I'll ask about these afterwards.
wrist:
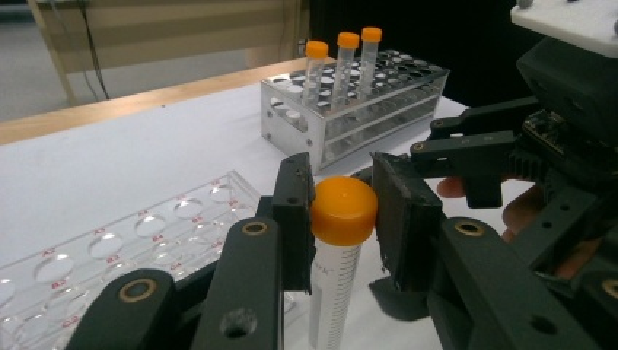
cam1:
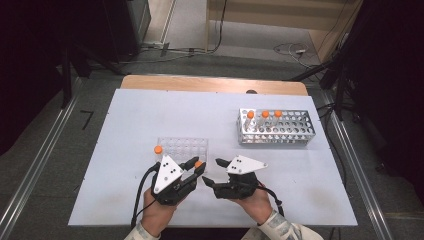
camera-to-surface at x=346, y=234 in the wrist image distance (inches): 3.6
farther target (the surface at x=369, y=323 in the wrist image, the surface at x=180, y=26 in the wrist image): surface at x=180, y=26 in the wrist image
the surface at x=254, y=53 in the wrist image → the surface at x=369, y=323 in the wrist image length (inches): 86.1
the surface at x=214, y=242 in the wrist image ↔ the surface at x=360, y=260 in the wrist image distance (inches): 5.2
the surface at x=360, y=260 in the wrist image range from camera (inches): 10.4
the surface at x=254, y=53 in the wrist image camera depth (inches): 84.8
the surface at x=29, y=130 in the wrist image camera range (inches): 15.9
